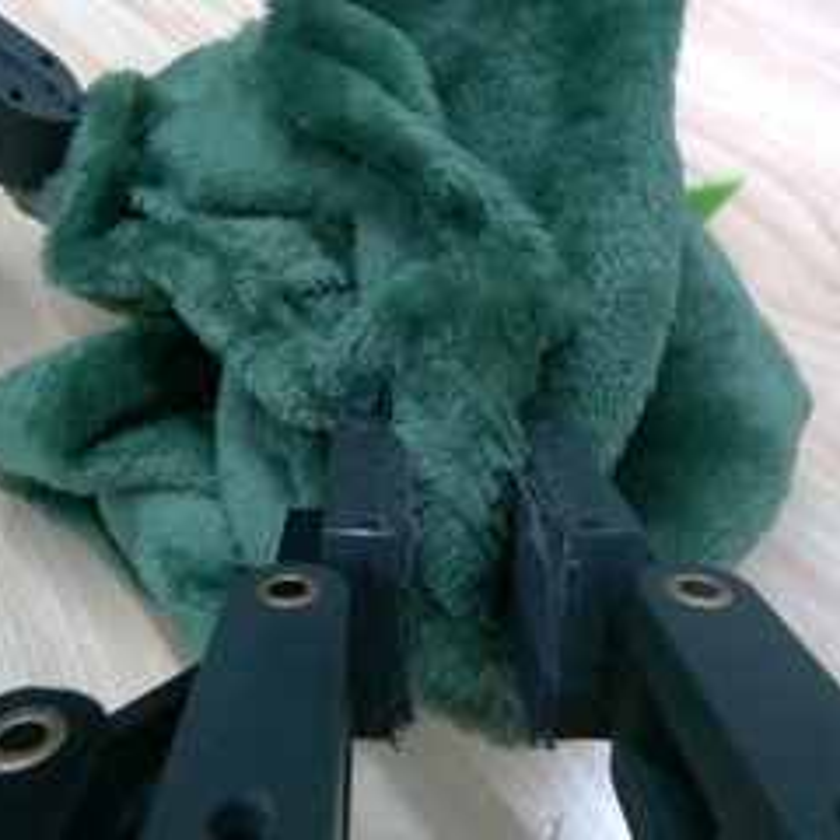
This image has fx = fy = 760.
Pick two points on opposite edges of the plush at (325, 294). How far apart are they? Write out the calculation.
Actual size ≈ 15.5 cm
Endpoints: (24, 206), (800, 433)
Size in the image = √((800 − 24)² + (433 − 206)²) = 809 px
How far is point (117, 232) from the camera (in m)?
0.136
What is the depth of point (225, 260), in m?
0.122
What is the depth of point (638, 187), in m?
0.095
